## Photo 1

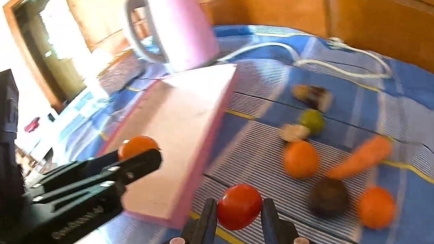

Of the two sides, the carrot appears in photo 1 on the right.
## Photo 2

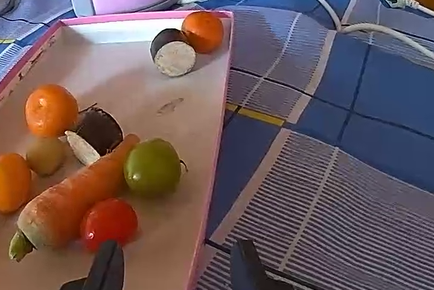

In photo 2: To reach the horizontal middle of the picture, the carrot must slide right.
